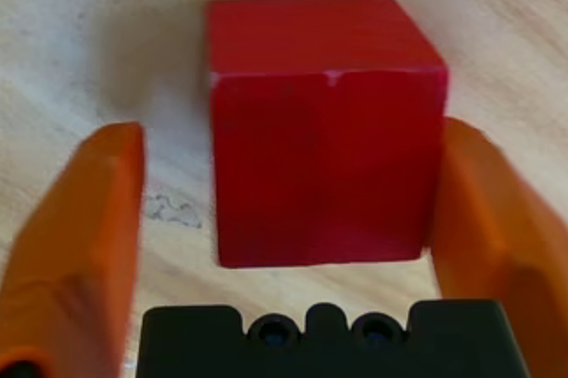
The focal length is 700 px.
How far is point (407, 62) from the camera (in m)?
0.110
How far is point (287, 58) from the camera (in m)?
0.112
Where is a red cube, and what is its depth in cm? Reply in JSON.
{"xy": [329, 87], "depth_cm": 10.8}
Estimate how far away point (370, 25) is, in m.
0.127
